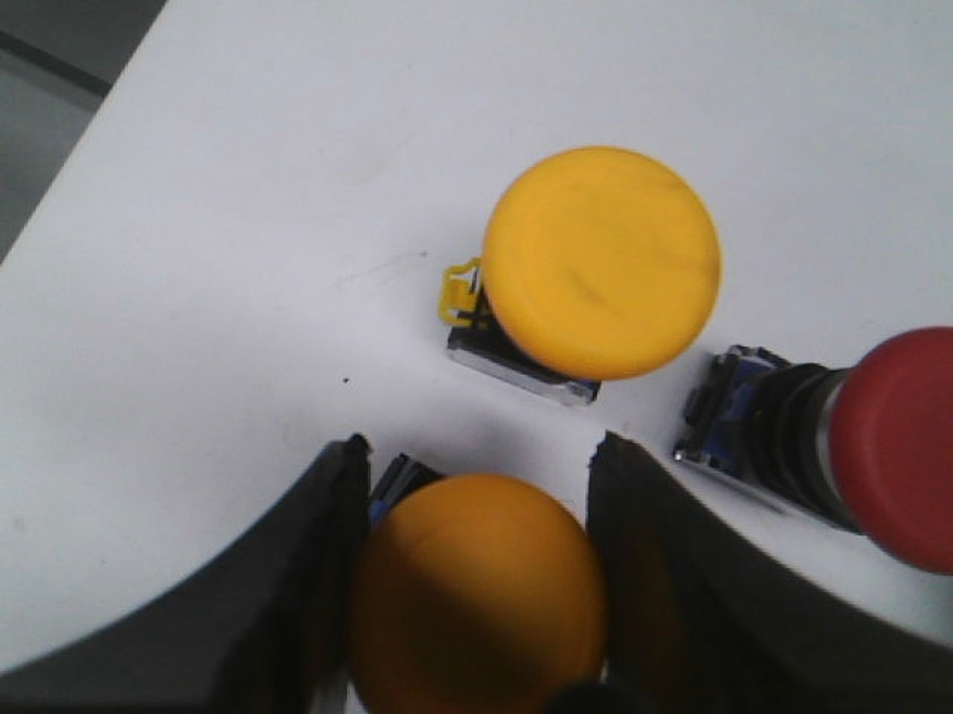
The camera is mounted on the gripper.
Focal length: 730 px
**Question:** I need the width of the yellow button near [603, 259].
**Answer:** 3.7 cm

